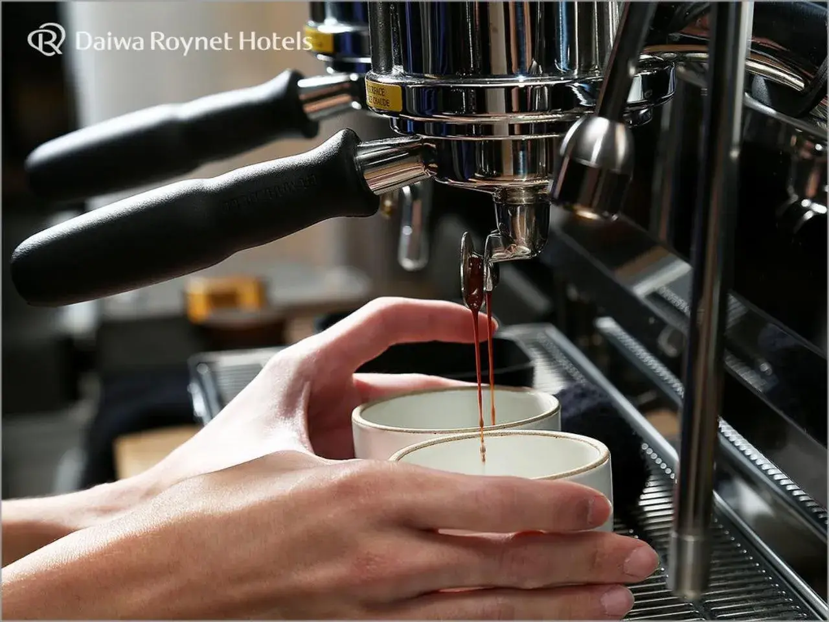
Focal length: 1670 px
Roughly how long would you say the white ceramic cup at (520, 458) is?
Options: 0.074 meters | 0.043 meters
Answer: 0.074 meters
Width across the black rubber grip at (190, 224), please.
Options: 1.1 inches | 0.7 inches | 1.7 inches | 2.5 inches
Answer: 1.1 inches
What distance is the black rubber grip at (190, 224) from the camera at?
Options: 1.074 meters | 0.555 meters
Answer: 0.555 meters
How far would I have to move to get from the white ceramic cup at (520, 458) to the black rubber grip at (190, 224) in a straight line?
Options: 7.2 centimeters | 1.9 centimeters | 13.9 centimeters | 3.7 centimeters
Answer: 13.9 centimeters
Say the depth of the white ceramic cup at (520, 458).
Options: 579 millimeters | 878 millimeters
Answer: 579 millimeters
